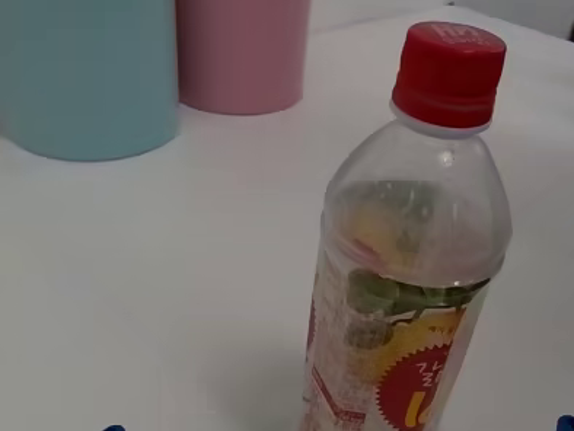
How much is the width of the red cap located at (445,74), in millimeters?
The width of the red cap located at (445,74) is 28 millimeters.
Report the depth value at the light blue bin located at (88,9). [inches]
Looking through the camera, the light blue bin located at (88,9) is about 16.2 inches away.
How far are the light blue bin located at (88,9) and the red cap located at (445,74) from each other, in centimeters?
distance from the light blue bin located at (88,9) to the red cap located at (445,74) is roughly 35.7 centimeters
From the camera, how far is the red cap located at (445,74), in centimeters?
The range from the camera to the red cap located at (445,74) is 16.1 centimeters.
